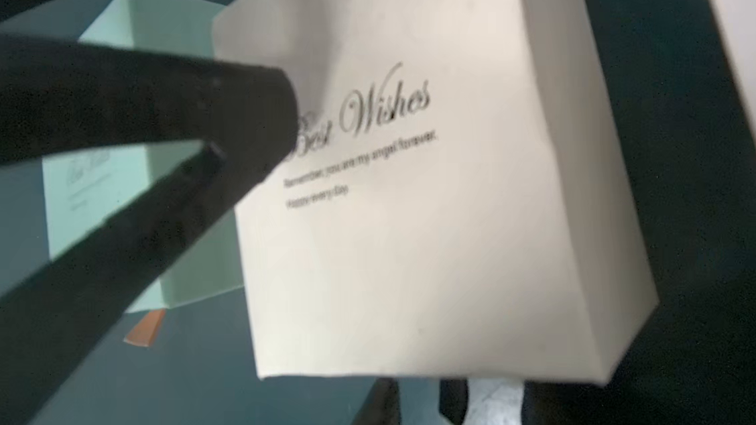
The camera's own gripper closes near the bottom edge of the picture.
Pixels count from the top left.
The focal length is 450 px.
what in-plane offset gets the end effector aligned with the larger white box at <440, 238> in the wrist cam view
Options: left: 5mm / up: 43mm | left: 5mm / down: 43mm
Answer:
left: 5mm / up: 43mm
How far does the larger white box at <440, 238> lie from the point of view of this shot?
Options: 46mm | 74mm
Answer:
74mm
